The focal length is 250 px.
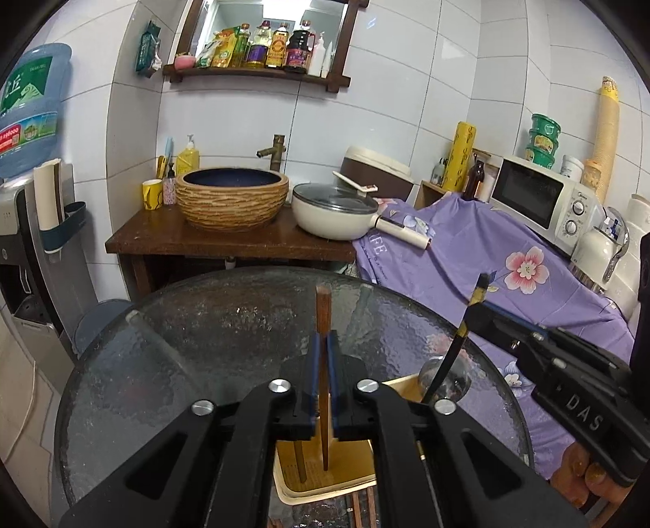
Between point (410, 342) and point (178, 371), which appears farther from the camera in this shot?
point (410, 342)

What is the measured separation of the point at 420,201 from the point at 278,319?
1070mm

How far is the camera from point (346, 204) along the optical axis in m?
0.727

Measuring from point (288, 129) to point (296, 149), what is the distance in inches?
3.86

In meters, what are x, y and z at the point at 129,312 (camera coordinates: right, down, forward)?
(-0.370, 0.074, 0.362)

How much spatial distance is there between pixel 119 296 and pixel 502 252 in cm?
138.8

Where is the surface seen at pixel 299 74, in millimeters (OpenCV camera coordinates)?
(-93, -748, 711)

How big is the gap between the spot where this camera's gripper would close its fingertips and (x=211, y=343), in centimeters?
30.8

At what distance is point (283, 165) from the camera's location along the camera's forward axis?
3.268ft

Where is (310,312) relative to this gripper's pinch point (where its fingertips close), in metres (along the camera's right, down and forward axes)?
(-0.028, 0.041, 0.353)

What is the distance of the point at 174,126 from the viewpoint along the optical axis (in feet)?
2.527

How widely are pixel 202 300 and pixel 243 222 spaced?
12.22 inches

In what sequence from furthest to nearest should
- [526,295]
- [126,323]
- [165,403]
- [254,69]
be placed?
1. [254,69]
2. [526,295]
3. [126,323]
4. [165,403]

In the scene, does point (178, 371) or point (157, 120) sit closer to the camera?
point (178, 371)

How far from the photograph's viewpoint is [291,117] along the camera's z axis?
886 mm

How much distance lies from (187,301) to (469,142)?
4.071 ft

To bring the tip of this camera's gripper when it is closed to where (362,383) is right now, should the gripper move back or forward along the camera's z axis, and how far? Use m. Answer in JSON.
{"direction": "back", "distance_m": 0.051}

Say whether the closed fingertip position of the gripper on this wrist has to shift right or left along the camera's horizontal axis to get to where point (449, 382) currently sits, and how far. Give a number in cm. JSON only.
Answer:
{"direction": "right", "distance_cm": 10.4}

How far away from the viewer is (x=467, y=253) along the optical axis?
78.5 cm

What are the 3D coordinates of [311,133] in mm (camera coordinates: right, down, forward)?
(-54, -596, 945)

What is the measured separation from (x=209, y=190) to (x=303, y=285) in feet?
1.188

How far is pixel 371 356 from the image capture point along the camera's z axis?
409 millimetres

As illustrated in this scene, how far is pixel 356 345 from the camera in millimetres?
429

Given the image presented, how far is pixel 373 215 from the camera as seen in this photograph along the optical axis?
74.2 centimetres

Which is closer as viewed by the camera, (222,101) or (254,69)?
(254,69)

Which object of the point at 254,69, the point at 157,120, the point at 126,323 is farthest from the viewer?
the point at 157,120

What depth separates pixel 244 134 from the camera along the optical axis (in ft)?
2.886
